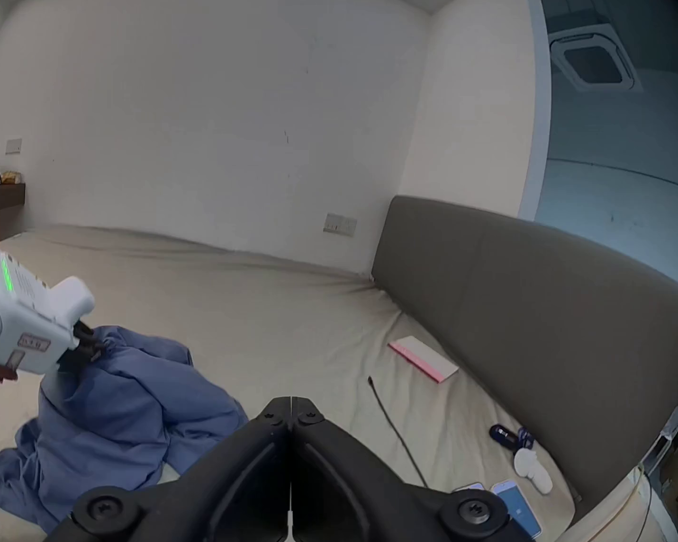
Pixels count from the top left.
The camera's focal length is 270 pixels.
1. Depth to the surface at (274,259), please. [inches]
53.6 inches.
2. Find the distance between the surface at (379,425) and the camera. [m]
0.482 metres.
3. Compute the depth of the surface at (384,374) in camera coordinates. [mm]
666 millimetres.
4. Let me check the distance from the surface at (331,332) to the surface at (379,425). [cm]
36.5 centimetres.
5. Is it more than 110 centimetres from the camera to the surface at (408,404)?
No.
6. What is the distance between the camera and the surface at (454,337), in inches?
34.6 inches.
